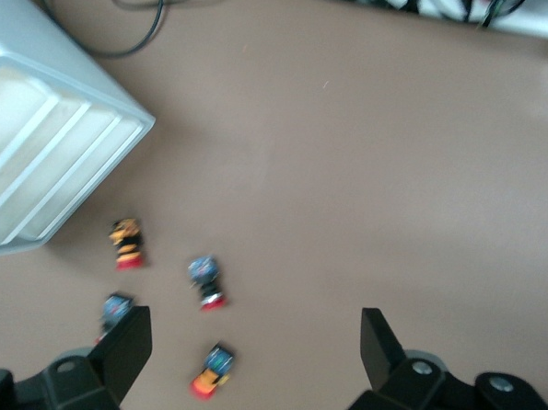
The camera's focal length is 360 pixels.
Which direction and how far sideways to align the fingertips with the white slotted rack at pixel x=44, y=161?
Left: 28.2 cm.
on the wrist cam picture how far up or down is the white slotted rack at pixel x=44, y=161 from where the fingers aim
Up: 7.8 cm.
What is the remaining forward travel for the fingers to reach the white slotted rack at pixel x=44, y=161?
~28.5 cm.
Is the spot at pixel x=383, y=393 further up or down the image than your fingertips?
Down.
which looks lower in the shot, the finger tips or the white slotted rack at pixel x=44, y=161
The finger tips.
